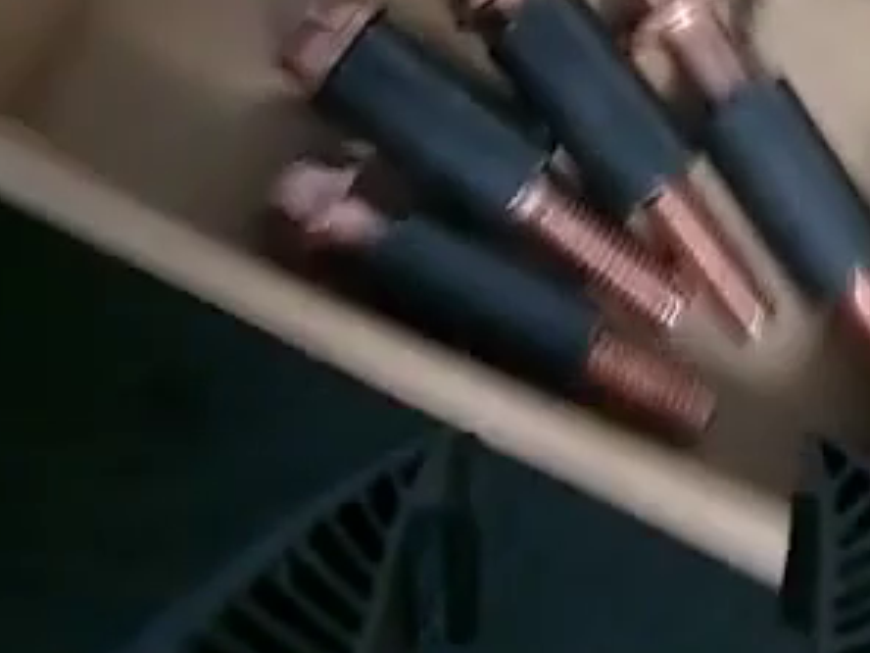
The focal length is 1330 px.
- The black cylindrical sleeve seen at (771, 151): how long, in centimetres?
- Tip to tip, the black cylindrical sleeve seen at (771, 151) measures about 3.4 centimetres.
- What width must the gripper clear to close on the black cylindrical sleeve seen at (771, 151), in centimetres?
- The real-world width of the black cylindrical sleeve seen at (771, 151) is close to 1.7 centimetres.
